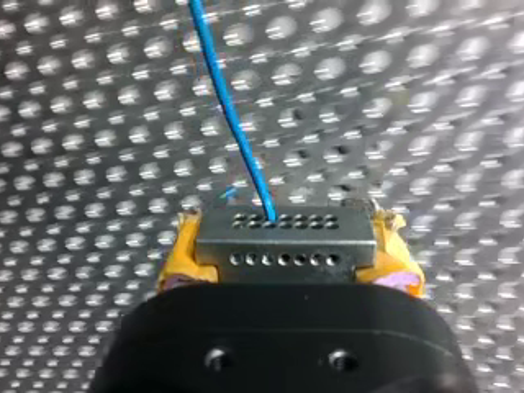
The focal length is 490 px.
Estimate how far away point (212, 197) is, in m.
0.26
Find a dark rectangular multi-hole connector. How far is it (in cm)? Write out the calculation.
Position in the image: (310, 248)
Edge pixels: (197, 244), (375, 244)
Span in the image = 375 - 197 = 178 px
Real span ≈ 4.3 cm
Depth = focal length × real span / span in the image = 490 × 4.3 / 178 = 11.8 cm
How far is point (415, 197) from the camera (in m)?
0.24
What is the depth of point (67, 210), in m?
0.28
